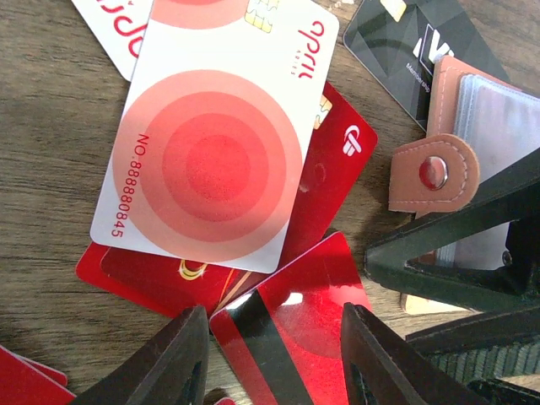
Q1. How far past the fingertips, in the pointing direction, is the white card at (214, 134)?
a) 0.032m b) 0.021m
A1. b

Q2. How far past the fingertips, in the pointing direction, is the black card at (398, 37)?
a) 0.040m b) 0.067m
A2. b

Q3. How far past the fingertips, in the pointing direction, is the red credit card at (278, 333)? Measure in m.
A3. 0.009m.

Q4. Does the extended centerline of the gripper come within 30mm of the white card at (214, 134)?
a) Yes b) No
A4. b

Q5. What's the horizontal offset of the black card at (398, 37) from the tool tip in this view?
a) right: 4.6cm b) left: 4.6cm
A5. a

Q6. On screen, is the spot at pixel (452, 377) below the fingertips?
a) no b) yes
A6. b

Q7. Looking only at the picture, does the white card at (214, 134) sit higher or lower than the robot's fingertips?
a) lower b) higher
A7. b

